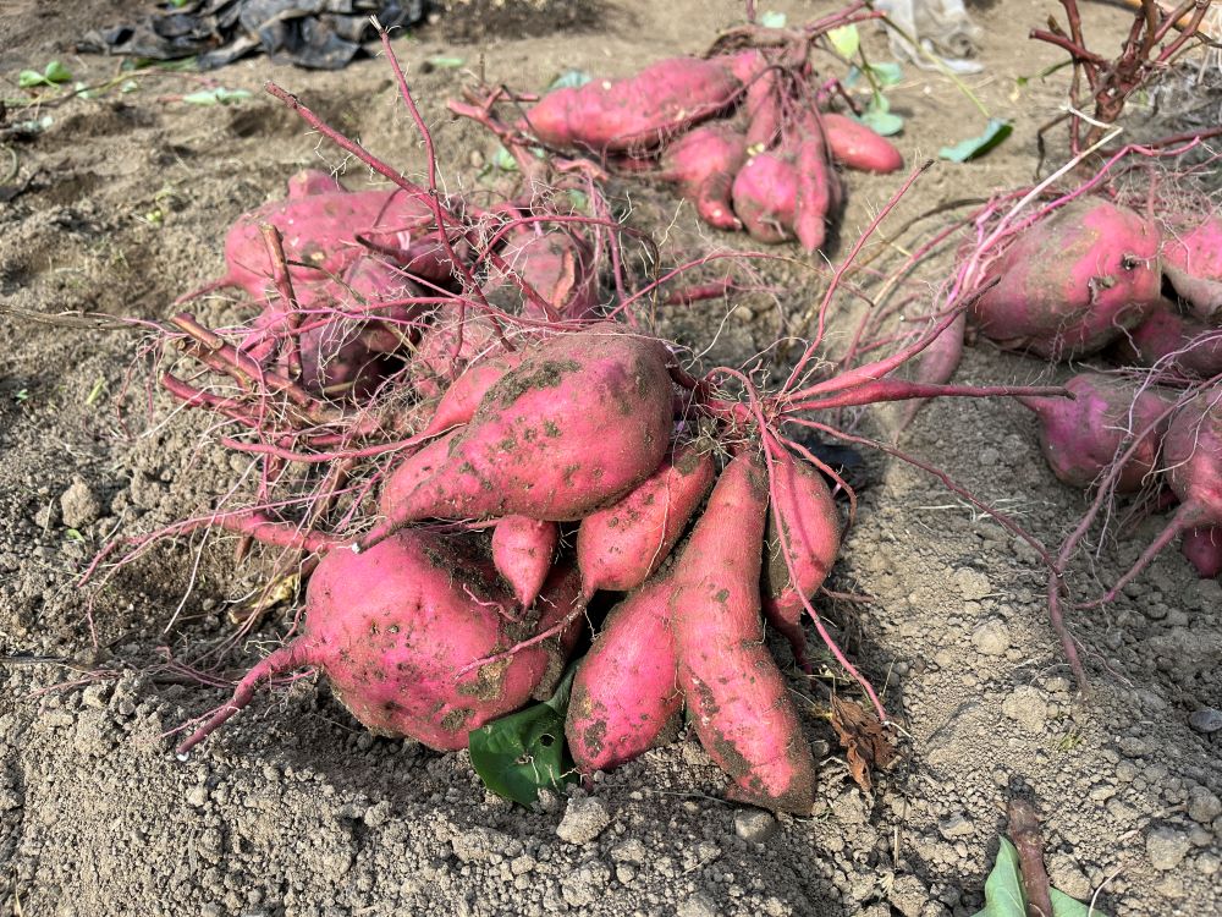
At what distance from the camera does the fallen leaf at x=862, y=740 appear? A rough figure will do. 56 centimeters.
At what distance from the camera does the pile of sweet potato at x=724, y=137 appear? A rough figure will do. 100 centimeters.
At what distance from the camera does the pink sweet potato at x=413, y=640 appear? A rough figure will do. 57 centimeters.
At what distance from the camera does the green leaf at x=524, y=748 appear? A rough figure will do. 58 centimeters.
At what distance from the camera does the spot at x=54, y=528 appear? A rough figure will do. 69 centimeters.
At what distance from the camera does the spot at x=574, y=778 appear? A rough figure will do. 58 centimeters.
